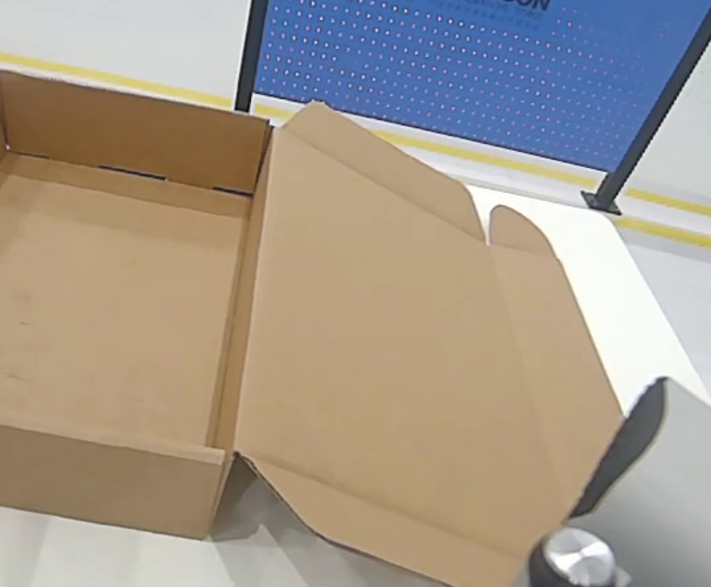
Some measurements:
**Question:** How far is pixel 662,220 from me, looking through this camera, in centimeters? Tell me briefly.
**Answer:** 270.9 cm.

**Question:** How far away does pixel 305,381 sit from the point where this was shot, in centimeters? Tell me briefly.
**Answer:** 30.5 cm or so.

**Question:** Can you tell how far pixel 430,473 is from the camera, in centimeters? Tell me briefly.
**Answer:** I'd estimate 31.0 cm.

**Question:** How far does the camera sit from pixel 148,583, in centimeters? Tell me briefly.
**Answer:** 26.1 cm, roughly.

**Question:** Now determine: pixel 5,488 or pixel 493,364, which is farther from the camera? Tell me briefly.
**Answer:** Pixel 493,364 is the farther one.

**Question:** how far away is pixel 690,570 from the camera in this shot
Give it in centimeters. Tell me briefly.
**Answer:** 8.5 cm.

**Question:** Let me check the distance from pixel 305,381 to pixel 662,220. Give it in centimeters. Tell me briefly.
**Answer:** It comes to 270.4 cm.

